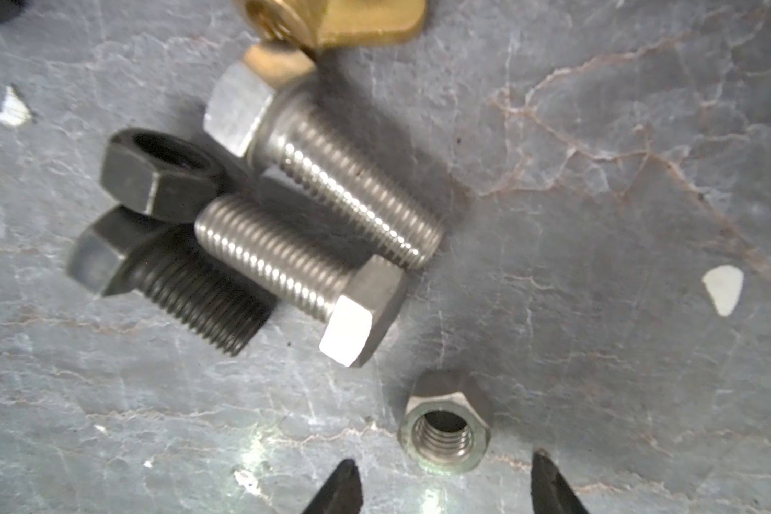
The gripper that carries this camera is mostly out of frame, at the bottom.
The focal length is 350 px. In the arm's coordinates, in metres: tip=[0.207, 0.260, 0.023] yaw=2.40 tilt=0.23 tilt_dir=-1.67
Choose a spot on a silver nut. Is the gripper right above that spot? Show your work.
Silver nut: at (443, 422)
Where the gripper would land: (455, 470)
Offset right in the image ≈ -0.005 m
Offset up in the image ≈ 0.008 m
Image right, in the arm's axes = (cos(yaw), sin(yaw)) = (cos(2.40), sin(2.40)) = (-0.737, 0.675)
Image up, in the arm's axes = (-sin(yaw), cos(yaw)) = (-0.675, -0.737)
Move = offset right × image right + offset up × image up = -0.005 × (-0.737, 0.675) + 0.008 × (-0.675, -0.737) = (-0.002, -0.009) m
Target = tip + move = (0.207, 0.260) + (-0.002, -0.009) = (0.205, 0.251) m
Distance to move = √((-0.002)² + (-0.009)²) = 0.009 m
Lined up (within 0.02 m)? 0.009 < 0.02, so yes
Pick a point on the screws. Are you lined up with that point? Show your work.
Screws: at (280, 259)
Where the gripper would land: (455, 470)
Offset right in the image ≈ -0.041 m
Offset up in the image ≈ 0.057 m
Image right, in the arm's axes = (cos(yaw), sin(yaw)) = (cos(2.40), sin(2.40)) = (-0.737, 0.675)
Image up, in the arm's axes = (-sin(yaw), cos(yaw)) = (-0.675, -0.737)
Move = offset right × image right + offset up × image up = -0.041 × (-0.737, 0.675) + 0.057 × (-0.675, -0.737) = (-0.008, -0.070) m
Target = tip + move = (0.207, 0.260) + (-0.008, -0.070) = (0.199, 0.190) m
Distance to move = √((-0.008)² + (-0.070)²) = 0.070 m
Lined up (within 0.02 m)? 0.070 ≥ 0.02, so no
